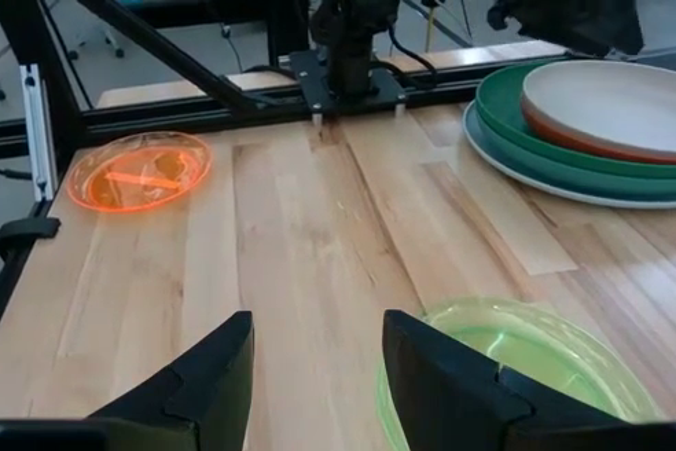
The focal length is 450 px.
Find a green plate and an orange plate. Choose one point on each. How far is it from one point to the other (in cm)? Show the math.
Green plate: at (498, 98), depth ≈ 47.6 cm
Orange plate: at (140, 171), depth ≈ 49.4 cm
Difference across the image ≈ 39.5 cm
Depth difference = 49.4 - 47.6 = 1.8 cm
Distance = √(difference across the image² + depth difference²) = √(39.5² + 1.8²) = 39.5 cm
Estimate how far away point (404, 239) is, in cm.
38.6
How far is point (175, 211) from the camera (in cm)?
44.2
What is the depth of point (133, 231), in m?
0.424
